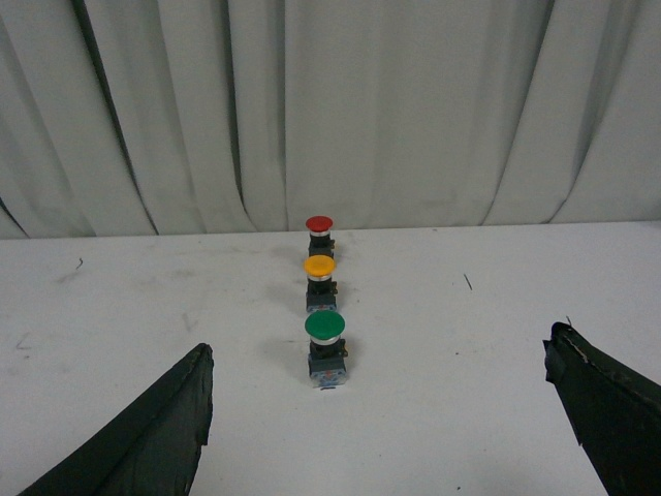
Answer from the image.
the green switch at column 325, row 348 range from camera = 0.390 m
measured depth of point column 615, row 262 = 0.602 m
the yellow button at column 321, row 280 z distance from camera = 0.479 m
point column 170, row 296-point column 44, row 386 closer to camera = Point column 44, row 386
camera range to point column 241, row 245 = 0.679 m
